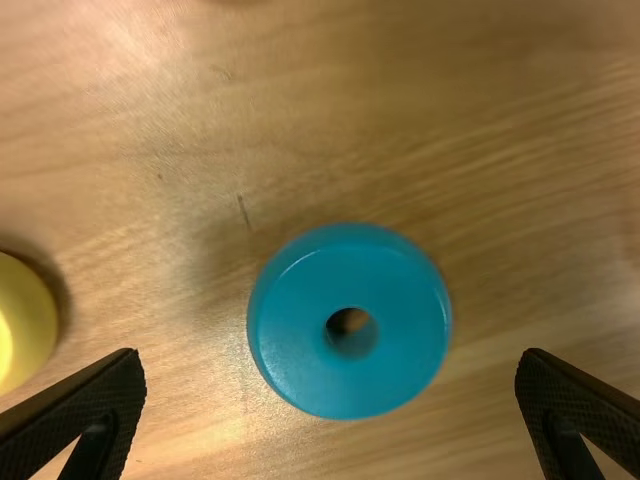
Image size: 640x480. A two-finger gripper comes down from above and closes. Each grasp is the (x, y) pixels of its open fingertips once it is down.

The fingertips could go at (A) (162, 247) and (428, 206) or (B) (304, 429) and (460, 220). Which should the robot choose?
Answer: B

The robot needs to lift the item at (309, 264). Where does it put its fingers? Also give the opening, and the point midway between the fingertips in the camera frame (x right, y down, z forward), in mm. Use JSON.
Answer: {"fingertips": [[219, 339], [469, 280]], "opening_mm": 85, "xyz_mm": [7, 24, 129]}

